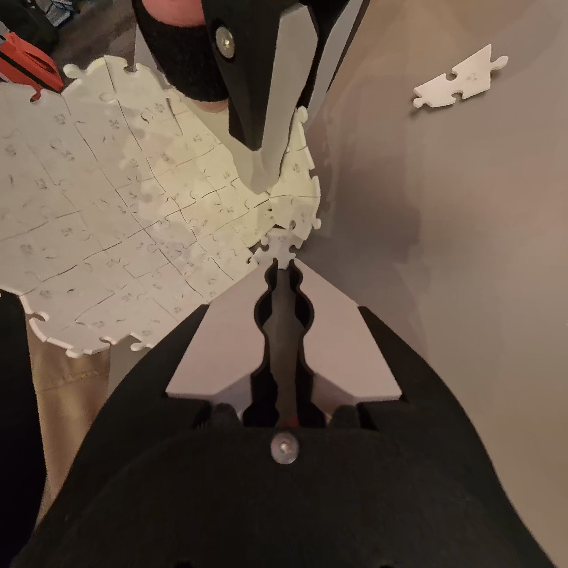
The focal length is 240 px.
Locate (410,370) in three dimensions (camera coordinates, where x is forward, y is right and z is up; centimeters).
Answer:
(7.0, 3.7, -2.6)

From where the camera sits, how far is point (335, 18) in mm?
85

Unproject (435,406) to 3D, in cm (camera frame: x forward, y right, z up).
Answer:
(6.2, 3.9, -3.1)

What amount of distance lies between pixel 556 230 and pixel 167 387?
172mm

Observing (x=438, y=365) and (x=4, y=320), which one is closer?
(x=438, y=365)

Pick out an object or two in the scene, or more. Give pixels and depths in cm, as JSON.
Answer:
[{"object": "grey table", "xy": [461, 276], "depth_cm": 12.1}]

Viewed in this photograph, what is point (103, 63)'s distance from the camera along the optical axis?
105 mm

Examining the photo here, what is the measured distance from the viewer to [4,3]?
1.764 metres

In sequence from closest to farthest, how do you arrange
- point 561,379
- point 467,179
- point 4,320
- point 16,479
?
1. point 561,379
2. point 467,179
3. point 16,479
4. point 4,320

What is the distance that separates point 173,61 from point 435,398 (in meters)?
0.125

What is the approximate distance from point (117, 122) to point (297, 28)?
101 millimetres

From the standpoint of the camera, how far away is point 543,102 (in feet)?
0.396

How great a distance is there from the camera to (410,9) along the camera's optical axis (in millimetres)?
157

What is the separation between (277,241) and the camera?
15.5cm

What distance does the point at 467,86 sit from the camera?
13.3 centimetres

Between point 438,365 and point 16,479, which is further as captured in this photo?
point 16,479

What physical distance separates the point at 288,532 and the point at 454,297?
122 mm

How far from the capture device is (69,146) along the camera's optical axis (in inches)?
4.39
